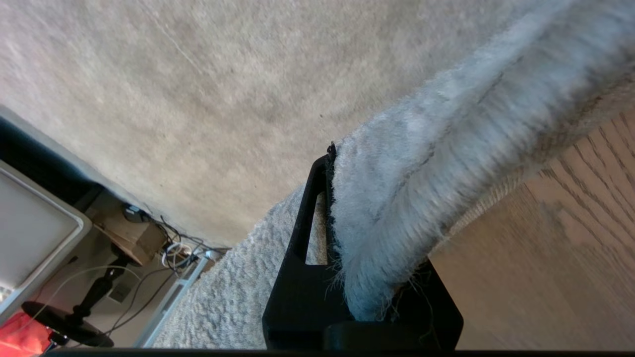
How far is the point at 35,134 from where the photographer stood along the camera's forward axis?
3.242 feet

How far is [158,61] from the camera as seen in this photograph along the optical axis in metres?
0.403

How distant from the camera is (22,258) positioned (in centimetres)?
92.0

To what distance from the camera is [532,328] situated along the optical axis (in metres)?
0.580

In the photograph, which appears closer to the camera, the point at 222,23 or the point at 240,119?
the point at 222,23

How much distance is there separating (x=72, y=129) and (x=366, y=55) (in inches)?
33.79

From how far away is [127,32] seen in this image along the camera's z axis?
38.8cm

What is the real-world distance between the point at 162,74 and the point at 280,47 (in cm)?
21.1

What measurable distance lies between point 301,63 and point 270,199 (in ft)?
1.045

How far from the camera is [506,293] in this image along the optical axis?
0.521 metres

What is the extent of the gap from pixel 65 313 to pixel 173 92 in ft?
4.235

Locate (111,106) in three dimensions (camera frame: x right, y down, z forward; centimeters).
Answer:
(-38.1, -13.0, 57.5)

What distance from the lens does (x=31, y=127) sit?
956 millimetres

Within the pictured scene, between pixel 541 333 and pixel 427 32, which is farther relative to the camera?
pixel 541 333

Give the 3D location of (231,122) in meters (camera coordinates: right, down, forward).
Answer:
(-0.120, -0.076, 0.437)

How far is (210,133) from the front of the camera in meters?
0.486

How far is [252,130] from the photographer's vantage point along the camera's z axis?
428 mm

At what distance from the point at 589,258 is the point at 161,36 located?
0.569m

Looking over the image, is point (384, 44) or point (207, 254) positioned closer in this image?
point (384, 44)

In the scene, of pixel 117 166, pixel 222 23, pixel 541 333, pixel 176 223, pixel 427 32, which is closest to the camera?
pixel 427 32

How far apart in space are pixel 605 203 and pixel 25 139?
56.59 inches

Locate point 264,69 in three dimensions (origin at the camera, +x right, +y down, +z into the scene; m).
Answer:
(-0.057, -0.113, 0.330)

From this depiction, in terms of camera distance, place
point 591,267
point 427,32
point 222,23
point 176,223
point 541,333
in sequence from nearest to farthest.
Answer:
1. point 427,32
2. point 222,23
3. point 591,267
4. point 541,333
5. point 176,223
